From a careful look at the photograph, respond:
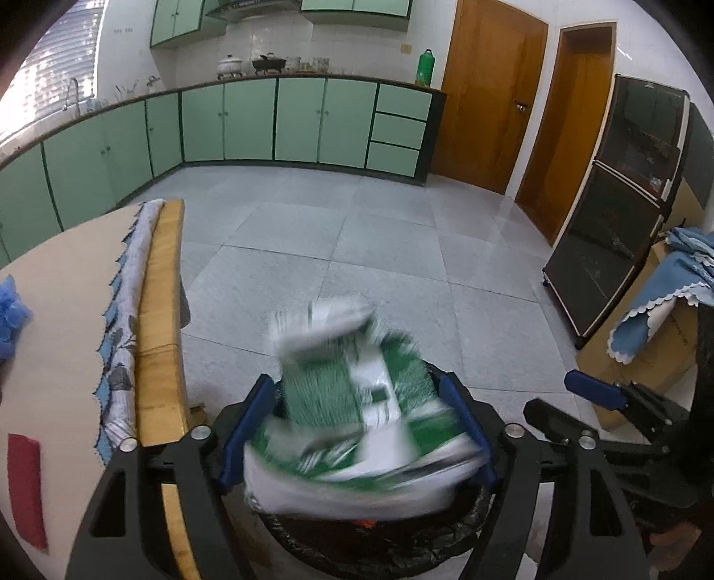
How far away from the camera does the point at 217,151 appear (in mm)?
1793

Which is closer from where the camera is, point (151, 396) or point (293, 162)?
point (151, 396)

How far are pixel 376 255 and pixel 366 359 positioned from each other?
104.2cm

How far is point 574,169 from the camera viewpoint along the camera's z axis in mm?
1471

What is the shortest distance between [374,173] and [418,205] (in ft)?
1.65

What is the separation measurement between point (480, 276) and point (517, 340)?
36.1 cm

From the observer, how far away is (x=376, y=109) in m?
1.51

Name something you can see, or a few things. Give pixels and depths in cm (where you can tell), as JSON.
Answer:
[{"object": "dark cabinet", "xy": [624, 200]}, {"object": "green-and-white plastic package", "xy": [347, 401], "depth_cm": 10.3}, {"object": "black-lined trash bin", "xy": [402, 552]}, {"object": "patterned cloth", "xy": [129, 313], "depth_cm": 15.1}, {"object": "wooden-edged table", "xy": [53, 277]}]

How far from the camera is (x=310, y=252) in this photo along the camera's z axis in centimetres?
109.0

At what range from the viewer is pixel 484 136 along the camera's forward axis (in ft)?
6.31

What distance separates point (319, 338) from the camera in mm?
119

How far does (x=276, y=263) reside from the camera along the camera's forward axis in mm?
1019

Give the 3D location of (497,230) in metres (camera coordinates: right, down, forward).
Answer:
(0.904, -0.471, 1.556)

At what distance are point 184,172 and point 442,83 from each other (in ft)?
7.52

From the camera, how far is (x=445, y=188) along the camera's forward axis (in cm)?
198.6

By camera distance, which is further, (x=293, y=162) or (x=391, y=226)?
(x=293, y=162)

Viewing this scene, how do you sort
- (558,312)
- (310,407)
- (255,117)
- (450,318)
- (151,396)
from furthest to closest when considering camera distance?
1. (255,117)
2. (558,312)
3. (450,318)
4. (151,396)
5. (310,407)

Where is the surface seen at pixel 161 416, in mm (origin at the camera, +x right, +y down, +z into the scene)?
(-117, 67, 121)
